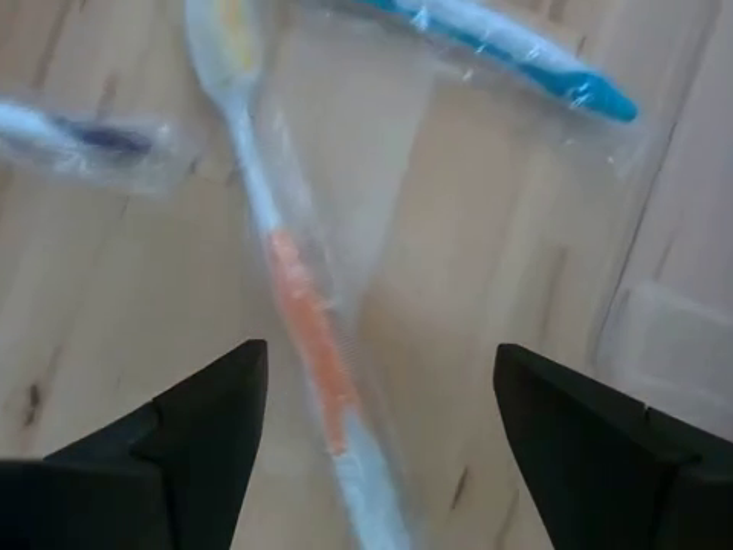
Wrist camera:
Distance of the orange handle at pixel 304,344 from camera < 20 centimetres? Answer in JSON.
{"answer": true}
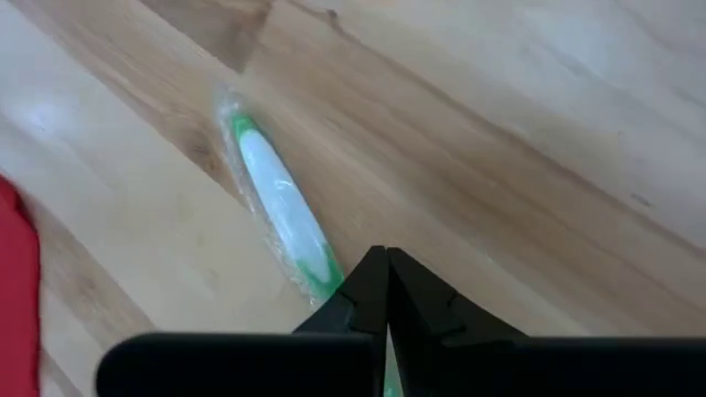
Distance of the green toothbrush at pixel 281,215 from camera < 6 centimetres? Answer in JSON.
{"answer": false}
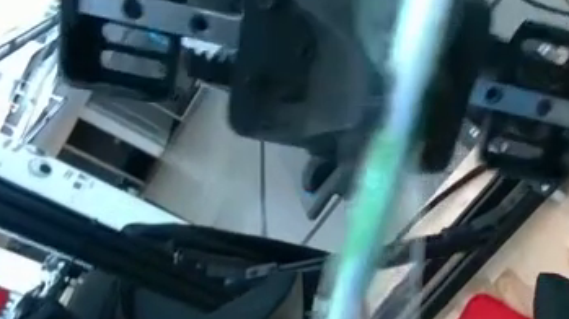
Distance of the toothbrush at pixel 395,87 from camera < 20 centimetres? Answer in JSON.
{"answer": true}
